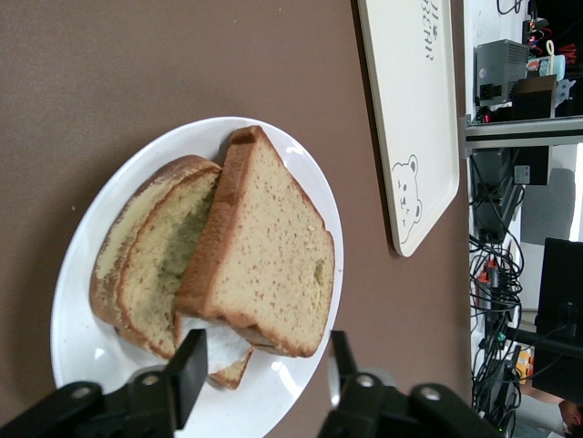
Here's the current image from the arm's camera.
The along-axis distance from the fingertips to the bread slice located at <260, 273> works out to 0.05 meters.
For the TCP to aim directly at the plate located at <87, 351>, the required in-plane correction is 0.09 meters left and 0.00 meters down.
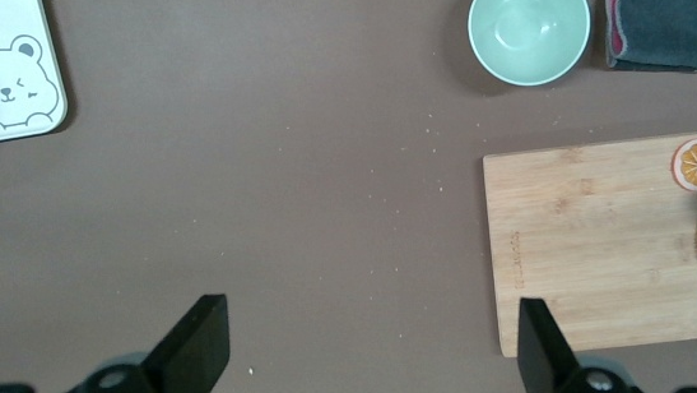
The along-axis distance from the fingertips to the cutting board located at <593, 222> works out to 0.37 meters.
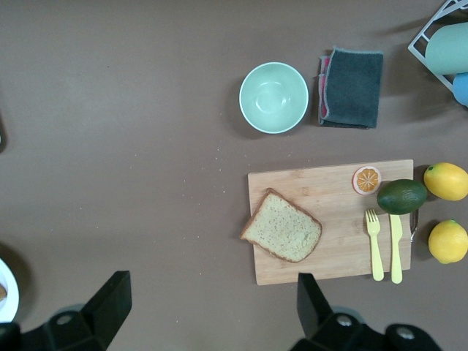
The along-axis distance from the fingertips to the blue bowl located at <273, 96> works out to 0.38 meters.
